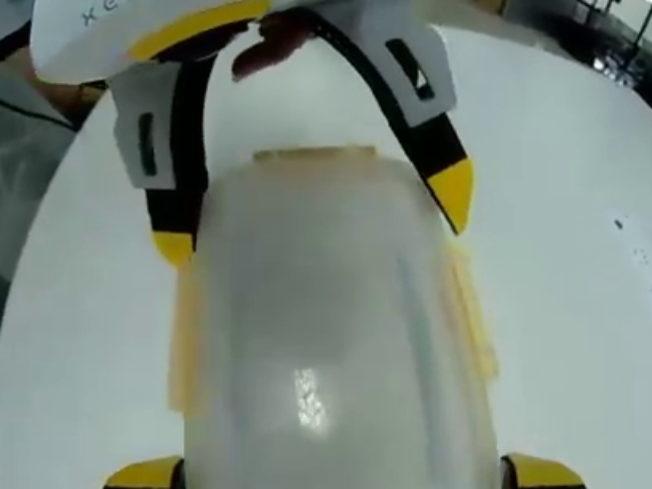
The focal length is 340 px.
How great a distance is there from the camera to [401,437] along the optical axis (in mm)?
120

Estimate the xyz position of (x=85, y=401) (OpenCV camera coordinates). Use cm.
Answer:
(-15.6, 9.1, 15.8)

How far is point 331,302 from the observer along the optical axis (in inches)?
5.98

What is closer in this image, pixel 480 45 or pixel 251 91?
pixel 251 91

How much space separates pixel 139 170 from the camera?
5.00 inches

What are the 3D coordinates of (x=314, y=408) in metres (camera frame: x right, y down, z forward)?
(-0.006, 0.068, 0.129)

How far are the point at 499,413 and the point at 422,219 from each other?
12.0cm

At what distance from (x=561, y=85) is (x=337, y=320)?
0.598 meters

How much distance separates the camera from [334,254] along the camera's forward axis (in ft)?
0.532

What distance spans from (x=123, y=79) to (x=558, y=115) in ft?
1.600

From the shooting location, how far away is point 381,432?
0.122 m

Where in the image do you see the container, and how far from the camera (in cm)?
[328,387], 13.4 cm

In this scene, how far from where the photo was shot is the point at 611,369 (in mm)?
169

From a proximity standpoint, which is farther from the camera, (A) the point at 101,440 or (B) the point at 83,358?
(B) the point at 83,358

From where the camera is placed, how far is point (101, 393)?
0.162 meters

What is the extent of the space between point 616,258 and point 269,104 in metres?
0.367

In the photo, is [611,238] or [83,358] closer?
[83,358]

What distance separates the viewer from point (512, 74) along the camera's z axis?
0.425 meters

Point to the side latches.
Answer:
[469,314]
